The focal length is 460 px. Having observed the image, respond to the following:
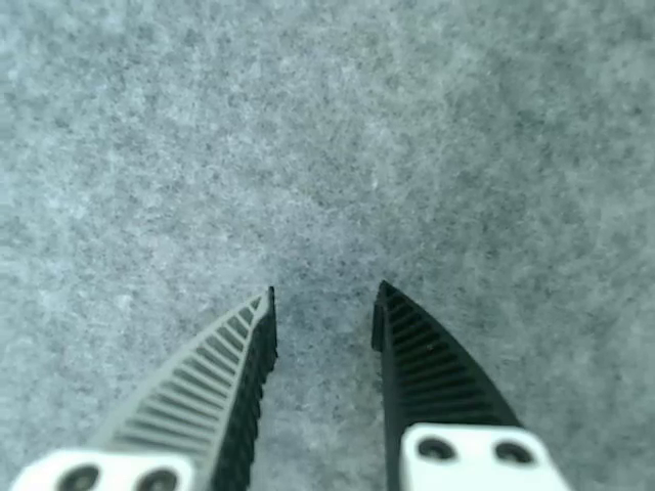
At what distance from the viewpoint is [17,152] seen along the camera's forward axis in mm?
114

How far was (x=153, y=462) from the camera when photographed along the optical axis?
0.229 feet

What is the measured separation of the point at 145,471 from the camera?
0.224 ft

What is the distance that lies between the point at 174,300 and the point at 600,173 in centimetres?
11.7

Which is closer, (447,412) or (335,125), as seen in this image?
(447,412)

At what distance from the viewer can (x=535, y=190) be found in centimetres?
12.2

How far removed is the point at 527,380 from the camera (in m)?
0.134

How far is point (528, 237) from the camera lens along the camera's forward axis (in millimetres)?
124

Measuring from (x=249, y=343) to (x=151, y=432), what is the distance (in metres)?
0.028

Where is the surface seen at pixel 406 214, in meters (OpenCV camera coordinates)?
(0.021, -0.009, 0.121)

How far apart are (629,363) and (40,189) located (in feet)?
0.549

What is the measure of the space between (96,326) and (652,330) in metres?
0.155

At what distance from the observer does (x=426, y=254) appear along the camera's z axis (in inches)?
4.88

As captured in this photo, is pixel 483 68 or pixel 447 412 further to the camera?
pixel 483 68

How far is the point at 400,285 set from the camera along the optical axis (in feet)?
0.411

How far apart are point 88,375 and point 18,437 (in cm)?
2.9

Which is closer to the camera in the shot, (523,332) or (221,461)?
(221,461)

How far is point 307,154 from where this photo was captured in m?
0.117

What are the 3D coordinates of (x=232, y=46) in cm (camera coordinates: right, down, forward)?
(-2.2, -4.8, 11.1)

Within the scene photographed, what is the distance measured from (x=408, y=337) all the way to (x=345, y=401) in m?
0.043

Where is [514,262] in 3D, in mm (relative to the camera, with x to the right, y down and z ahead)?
(51, 4, 126)
